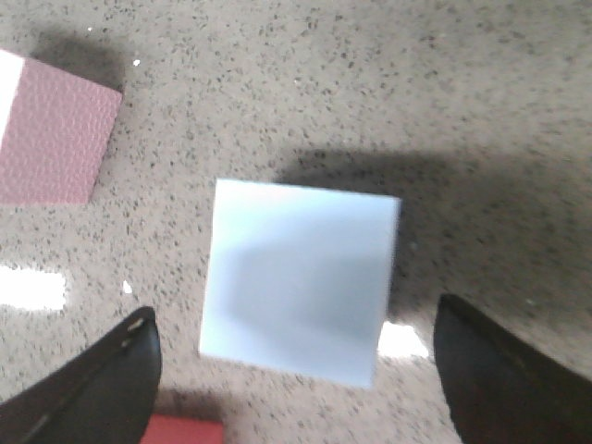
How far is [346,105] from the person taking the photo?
20.0 cm

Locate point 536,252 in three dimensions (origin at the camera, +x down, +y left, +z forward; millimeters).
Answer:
(17, -98, 184)

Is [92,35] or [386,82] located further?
[92,35]

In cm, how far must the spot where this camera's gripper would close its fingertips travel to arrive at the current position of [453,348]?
3.6

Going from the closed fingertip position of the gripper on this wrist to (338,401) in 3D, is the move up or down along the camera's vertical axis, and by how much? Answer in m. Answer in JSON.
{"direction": "down", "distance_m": 0.053}

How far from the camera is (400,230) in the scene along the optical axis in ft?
0.64

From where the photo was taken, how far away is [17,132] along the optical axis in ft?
0.58

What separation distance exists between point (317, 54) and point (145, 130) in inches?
3.60

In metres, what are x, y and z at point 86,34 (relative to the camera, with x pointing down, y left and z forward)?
(-0.088, 0.103, 0.230)

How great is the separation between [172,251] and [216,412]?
0.08m

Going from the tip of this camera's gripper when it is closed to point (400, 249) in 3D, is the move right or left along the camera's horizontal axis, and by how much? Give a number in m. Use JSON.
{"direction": "right", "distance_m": 0.043}

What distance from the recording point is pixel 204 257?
0.720 feet

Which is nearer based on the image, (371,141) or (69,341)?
(371,141)

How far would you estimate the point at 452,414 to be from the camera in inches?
4.17

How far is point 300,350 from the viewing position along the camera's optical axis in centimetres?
14.5

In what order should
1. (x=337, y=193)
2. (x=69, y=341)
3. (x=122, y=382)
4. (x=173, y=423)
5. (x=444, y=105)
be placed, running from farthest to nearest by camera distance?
(x=69, y=341), (x=173, y=423), (x=444, y=105), (x=337, y=193), (x=122, y=382)

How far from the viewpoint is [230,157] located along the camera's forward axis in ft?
0.70

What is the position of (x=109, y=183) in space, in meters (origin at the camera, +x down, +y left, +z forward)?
(-0.014, 0.093, 0.231)

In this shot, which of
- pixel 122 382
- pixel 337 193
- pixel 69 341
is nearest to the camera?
pixel 122 382

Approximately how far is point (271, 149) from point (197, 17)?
2.86 inches

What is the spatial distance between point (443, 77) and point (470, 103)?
0.01 metres

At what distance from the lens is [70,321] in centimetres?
23.9

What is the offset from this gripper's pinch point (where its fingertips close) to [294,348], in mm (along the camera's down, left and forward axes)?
(12, 3, 29)

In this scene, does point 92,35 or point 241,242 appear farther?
point 92,35

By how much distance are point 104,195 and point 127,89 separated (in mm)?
54

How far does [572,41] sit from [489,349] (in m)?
0.15

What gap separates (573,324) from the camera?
18.1 centimetres
